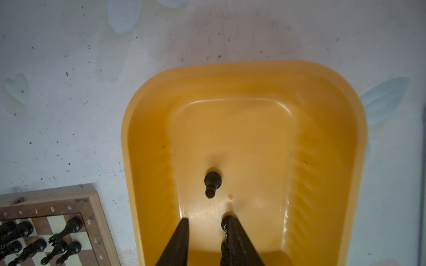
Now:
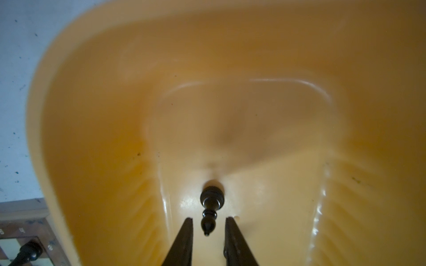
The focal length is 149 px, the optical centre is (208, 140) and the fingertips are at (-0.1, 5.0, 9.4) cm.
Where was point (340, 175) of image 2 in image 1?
[298, 160]
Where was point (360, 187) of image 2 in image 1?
[308, 166]
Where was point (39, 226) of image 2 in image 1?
[83, 204]
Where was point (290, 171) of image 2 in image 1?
[266, 159]
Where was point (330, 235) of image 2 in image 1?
[298, 207]
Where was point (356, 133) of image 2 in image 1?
[304, 132]
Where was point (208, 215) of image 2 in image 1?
[210, 188]
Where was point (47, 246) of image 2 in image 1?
[87, 220]
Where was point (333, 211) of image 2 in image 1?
[297, 187]
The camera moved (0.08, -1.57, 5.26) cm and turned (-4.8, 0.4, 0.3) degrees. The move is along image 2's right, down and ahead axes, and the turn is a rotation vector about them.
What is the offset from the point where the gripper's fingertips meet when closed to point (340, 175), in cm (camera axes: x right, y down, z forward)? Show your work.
In image 1: (298, 160)
Lens distortion: small
Without the rotation = (298, 160) rotated by (4.8, -0.4, -0.3) degrees = (296, 147)
Parallax in x = 296 - 340 = -44 px
Pixels from centre = 296 - 208 = 88 px
Depth = (focal length * move right - pixels from centre * move ahead) / parallax = (149 * 0.08 - 88 * 5.26) / (-44) = (11.92 - 462.88) / (-44) = -450.96 / (-44) = 10.2 cm
Right of the camera ≈ 9.0 cm
Down from the camera ≈ 2.2 cm
Offset = (right, down, depth) - fingertips = (9.0, 2.2, 10.2) - (-0.1, 5.0, 9.4) = (9.1, -2.8, 0.8) cm
Between the fingers? no
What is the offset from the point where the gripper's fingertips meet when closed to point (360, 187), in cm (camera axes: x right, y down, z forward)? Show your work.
In image 1: (308, 166)
Lens distortion: small
Without the rotation = (308, 166) rotated by (4.8, -0.4, -0.3) degrees = (306, 153)
Parallax in x = 306 - 360 = -54 px
Pixels from centre = 306 - 208 = 98 px
Depth = (focal length * move right - pixels from centre * move ahead) / parallax = (149 * 0.08 - 98 * 5.26) / (-54) = (11.92 - 515.48) / (-54) = -503.56 / (-54) = 9.3 cm
Right of the camera ≈ 9.5 cm
Down from the camera ≈ 2.7 cm
Offset = (right, down, depth) - fingertips = (9.5, 2.7, 9.3) - (-0.1, 5.0, 9.4) = (9.6, -2.3, -0.1) cm
Between the fingers? no
